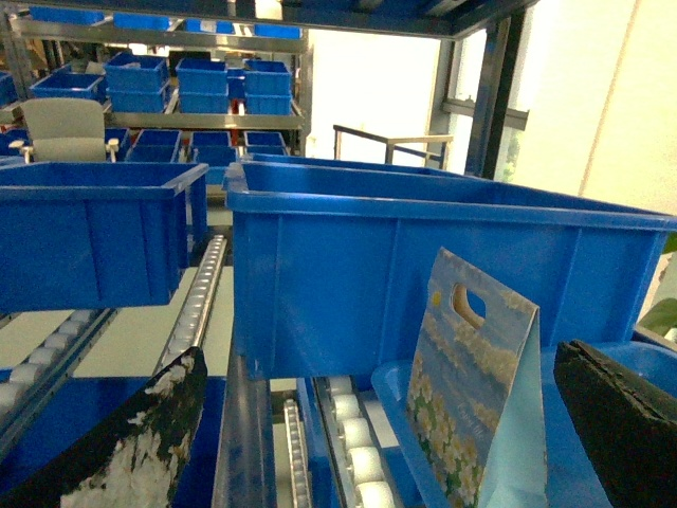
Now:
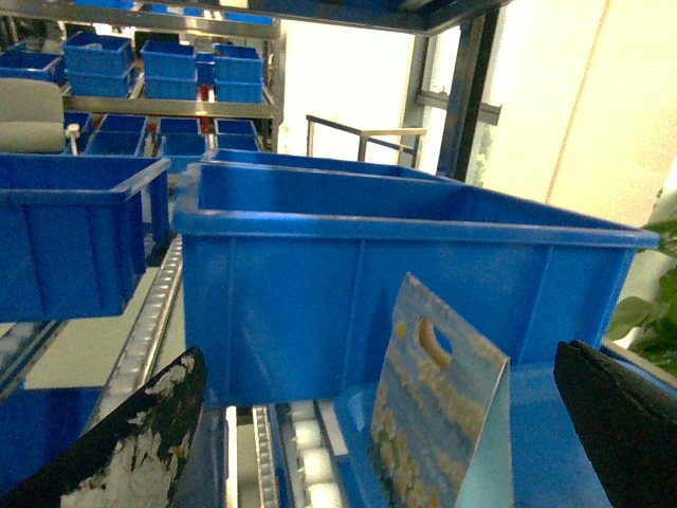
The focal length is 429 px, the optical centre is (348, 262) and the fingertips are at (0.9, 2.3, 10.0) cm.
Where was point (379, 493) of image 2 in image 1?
[418, 453]
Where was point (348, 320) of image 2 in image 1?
[385, 298]
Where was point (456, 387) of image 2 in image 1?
[490, 341]
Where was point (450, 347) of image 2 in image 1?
[483, 308]
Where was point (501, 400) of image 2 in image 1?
[533, 343]
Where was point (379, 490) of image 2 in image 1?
[418, 450]
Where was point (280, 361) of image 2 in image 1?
[322, 336]
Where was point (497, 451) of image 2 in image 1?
[530, 395]
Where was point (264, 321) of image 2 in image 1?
[308, 296]
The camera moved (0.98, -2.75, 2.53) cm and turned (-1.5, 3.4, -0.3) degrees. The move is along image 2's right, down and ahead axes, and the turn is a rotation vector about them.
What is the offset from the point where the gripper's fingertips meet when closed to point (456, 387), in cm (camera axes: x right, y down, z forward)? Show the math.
In image 1: (490, 341)
Lens distortion: small
Corrected for the turn = (490, 341) rotated by (1.5, -3.4, 0.3) degrees = (461, 329)
Parallax in y = 329 - 387 = -58 px
Pixels from centre = 329 - 262 = 67 px
Depth = (focal length * move down - pixels from centre * move ahead) / parallax = (429 * (-2.75) - 67 * 2.53) / (-58) = (-1179.75 - 169.51) / (-58) = -1349.26 / (-58) = 23.3 cm
Right of the camera = (x - centre x) * depth / focal length = (456 - 348) * 23.3 / 429 = 5.9 cm
Down from the camera = (y - centre y) * depth / focal length = (387 - 262) * 23.3 / 429 = 6.8 cm
Offset = (right, down, depth) - fingertips = (5.9, 6.8, 23.3) - (0.9, 2.3, 10.0) = (5.0, 4.5, 13.3) cm
Between the fingers? no
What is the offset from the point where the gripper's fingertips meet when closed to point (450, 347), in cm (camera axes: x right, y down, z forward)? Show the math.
In image 1: (483, 308)
Lens distortion: small
Corrected for the turn = (483, 308) rotated by (1.5, -3.4, 0.3) degrees = (455, 297)
Parallax in y = 297 - 347 = -50 px
Pixels from centre = 297 - 262 = 35 px
Depth = (focal length * move down - pixels from centre * move ahead) / parallax = (429 * (-2.75) - 35 * 2.53) / (-50) = (-1179.75 - 88.55) / (-50) = -1268.3 / (-50) = 25.4 cm
Right of the camera = (x - centre x) * depth / focal length = (450 - 348) * 25.4 / 429 = 6.0 cm
Down from the camera = (y - centre y) * depth / focal length = (347 - 262) * 25.4 / 429 = 5.0 cm
Offset = (right, down, depth) - fingertips = (6.0, 5.0, 25.4) - (0.9, 2.3, 10.0) = (5.1, 2.7, 15.4) cm
Between the fingers? no
